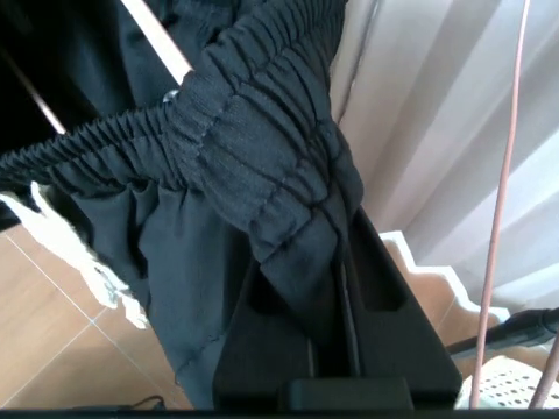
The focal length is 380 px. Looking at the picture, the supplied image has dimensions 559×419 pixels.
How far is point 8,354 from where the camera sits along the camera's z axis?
41.43 inches

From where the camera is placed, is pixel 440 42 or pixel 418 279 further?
pixel 418 279

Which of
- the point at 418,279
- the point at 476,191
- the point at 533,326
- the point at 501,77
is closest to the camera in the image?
the point at 533,326

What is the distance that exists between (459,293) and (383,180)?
19.89 inches

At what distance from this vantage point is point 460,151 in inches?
37.42

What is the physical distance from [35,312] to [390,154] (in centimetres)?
117.2

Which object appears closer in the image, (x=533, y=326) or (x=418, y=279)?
(x=533, y=326)

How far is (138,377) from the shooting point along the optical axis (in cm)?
108.2

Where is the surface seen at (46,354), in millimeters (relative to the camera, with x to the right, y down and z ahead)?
(-670, 417, 1069)

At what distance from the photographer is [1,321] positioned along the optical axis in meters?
1.094

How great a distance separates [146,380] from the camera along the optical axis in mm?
1083

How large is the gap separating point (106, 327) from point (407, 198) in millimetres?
1028

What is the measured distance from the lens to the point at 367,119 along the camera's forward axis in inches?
42.76

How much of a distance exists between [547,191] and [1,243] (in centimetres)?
158.9

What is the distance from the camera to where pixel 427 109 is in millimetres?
919

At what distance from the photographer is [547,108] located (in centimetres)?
72.6

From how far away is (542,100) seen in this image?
2.379ft

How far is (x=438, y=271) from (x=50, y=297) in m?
1.312

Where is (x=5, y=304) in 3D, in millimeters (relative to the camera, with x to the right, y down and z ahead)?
(-826, 286, 1121)

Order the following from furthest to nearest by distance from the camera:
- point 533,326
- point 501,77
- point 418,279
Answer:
point 418,279 → point 501,77 → point 533,326

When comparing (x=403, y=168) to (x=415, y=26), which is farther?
(x=403, y=168)

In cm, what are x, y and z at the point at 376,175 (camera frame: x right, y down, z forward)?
(32.1, -11.3, 123.7)

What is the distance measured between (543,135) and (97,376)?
4.188 ft
